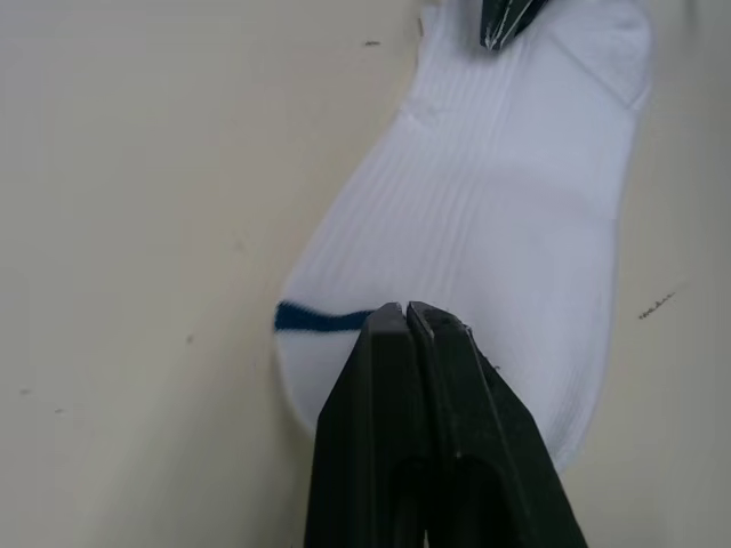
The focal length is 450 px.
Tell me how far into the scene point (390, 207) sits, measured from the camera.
130 millimeters

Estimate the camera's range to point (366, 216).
129 millimeters

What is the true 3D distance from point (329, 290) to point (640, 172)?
115 millimeters

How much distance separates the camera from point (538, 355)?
106 millimeters

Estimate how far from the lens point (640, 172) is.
153 millimeters

